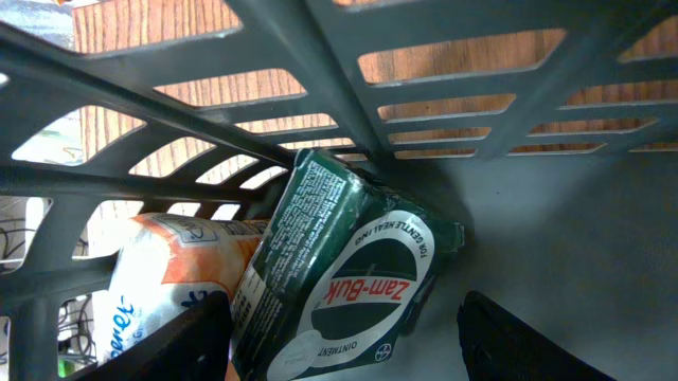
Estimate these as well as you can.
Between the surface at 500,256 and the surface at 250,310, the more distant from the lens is the surface at 500,256.
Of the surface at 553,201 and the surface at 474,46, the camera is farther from the surface at 474,46.
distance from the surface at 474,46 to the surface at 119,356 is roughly 173 mm
